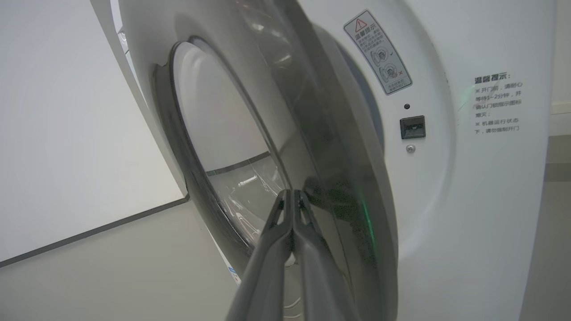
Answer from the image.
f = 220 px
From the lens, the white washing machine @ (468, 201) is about 179 mm away.
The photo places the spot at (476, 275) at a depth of 199 mm.
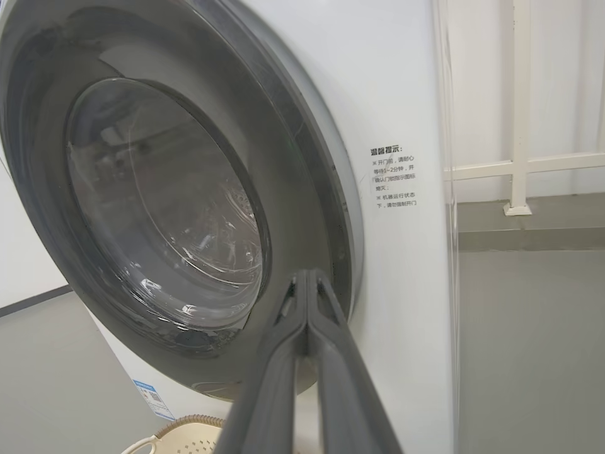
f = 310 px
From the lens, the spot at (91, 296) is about 423 mm away.
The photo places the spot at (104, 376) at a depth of 782 mm.
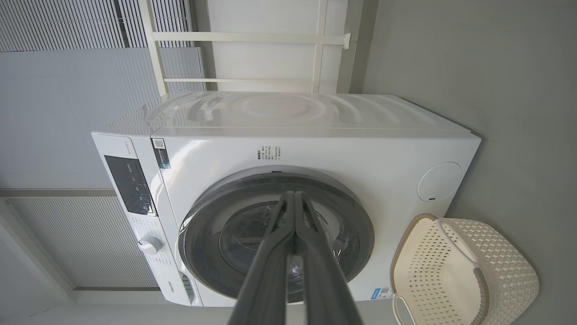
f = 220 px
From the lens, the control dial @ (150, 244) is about 533 mm away.
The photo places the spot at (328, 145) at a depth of 427 mm.
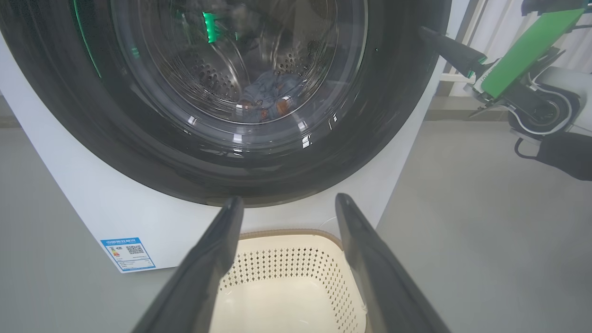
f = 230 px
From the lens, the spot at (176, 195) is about 334 mm away.
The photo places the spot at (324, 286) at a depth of 475 mm.
